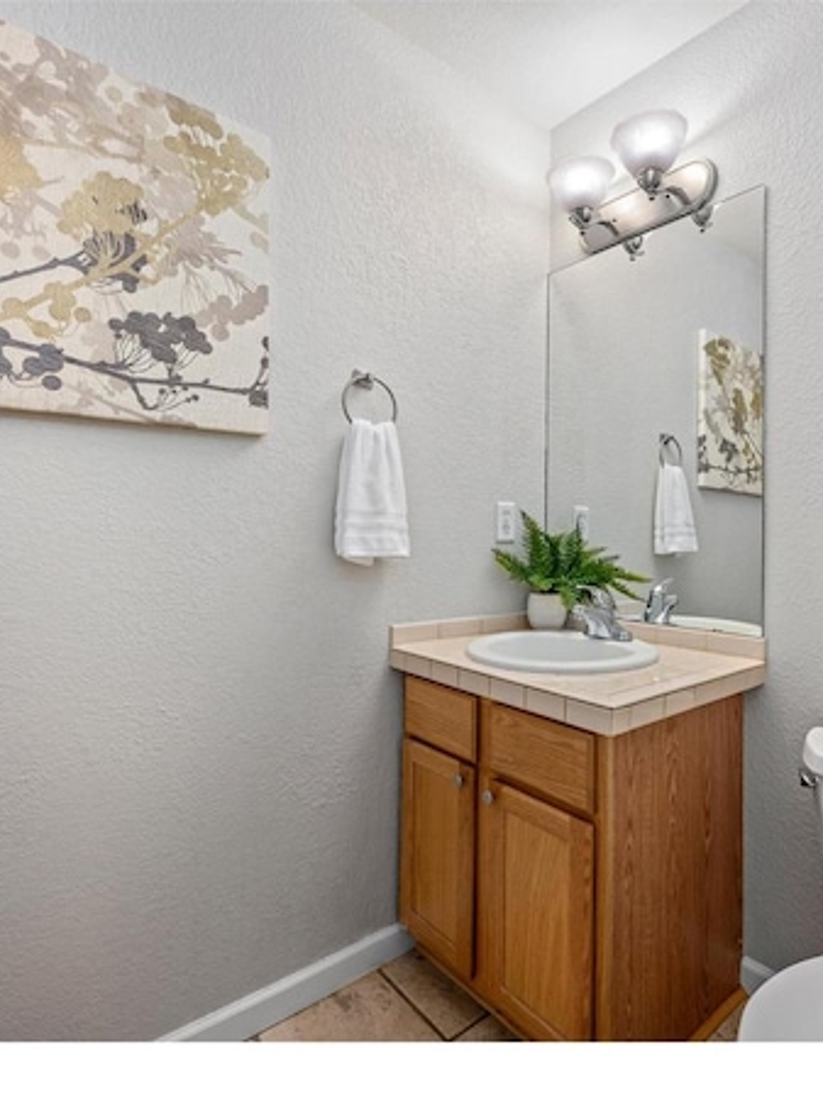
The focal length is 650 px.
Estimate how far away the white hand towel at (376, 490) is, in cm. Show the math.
Edge pixels: (367, 419), (367, 564)
Actual span ≈ 33.8 cm
Span in pixels = 564 − 419 = 145 px
Depth = focal length × actual span ÷ span in pixels = 650 × 33.8 ÷ 145 = 151.5 cm
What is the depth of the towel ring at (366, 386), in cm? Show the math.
Edge pixels: (340, 400), (397, 400)
Actual span ≈ 13.9 cm
Span in pixels = 397 − 340 = 57 px
Depth = focal length × actual span ÷ span in pixels = 650 × 13.9 ÷ 57 = 158.5 cm
